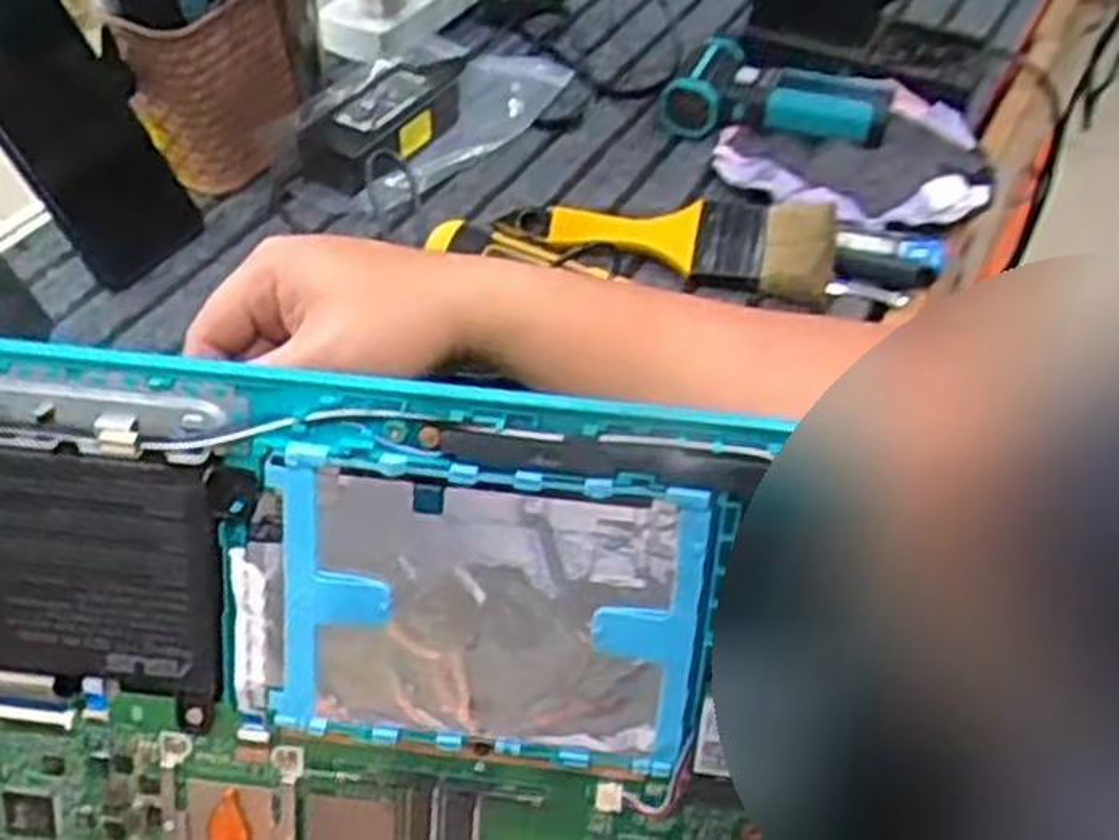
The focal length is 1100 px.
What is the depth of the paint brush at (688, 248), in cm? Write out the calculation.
Edges: (495, 220), (833, 268)
Physical span across the line of sight ≈ 18.9 cm
Span in the image = √((833 - 495)² + (268 - 220)²) = 341 px
Distance = focal length × physical span / span in the image = 1100 × 18.9 / 341 = 61.0 cm
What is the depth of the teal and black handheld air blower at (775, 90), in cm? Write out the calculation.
Edges: (666, 86), (891, 95)
Physical span across the line of sight ≈ 14.1 cm
Span in the image = √((891 - 666)² + (95 - 86)²) = 225 px
Distance = focal length × physical span / span in the image = 1100 × 14.1 / 225 = 68.9 cm
